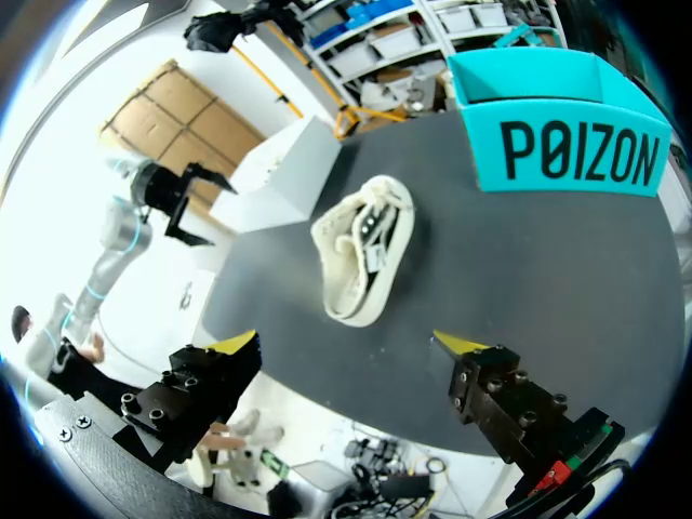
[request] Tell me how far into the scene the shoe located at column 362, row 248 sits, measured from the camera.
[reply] ~29.4 cm.
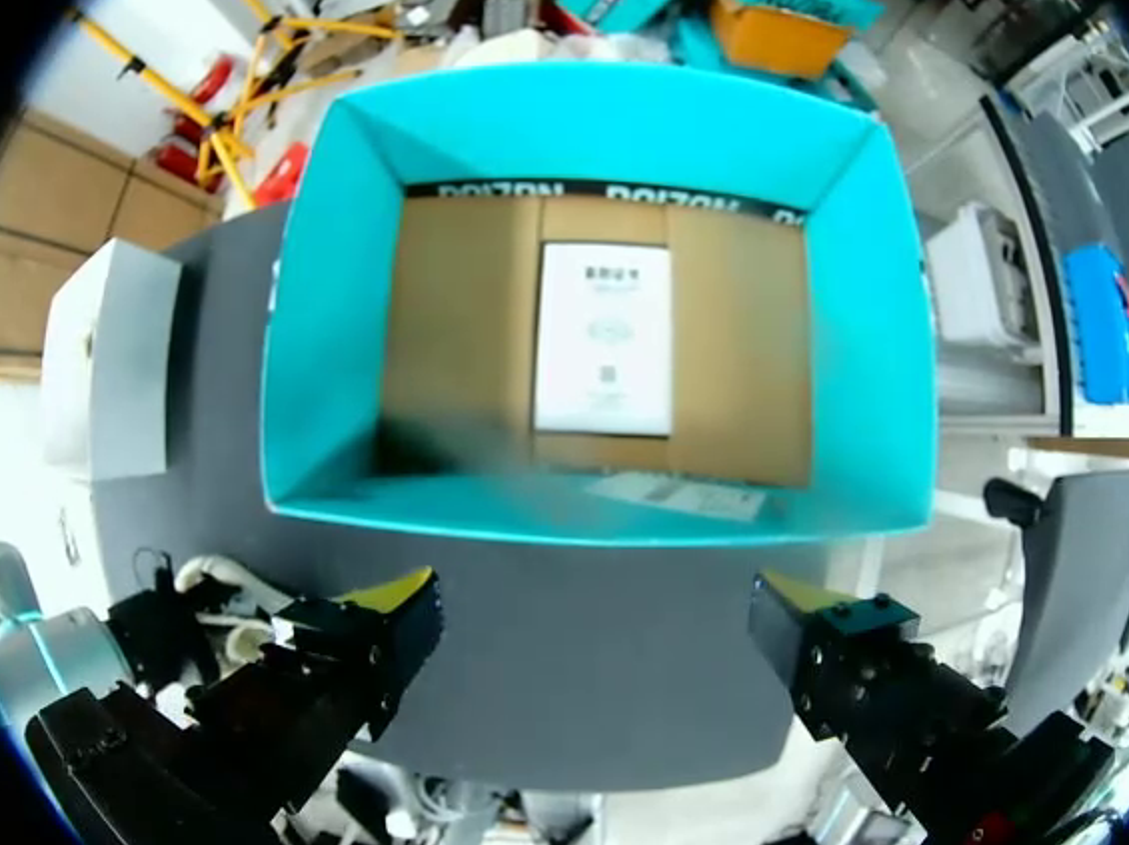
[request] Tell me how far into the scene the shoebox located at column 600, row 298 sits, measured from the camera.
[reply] ~34.7 cm.
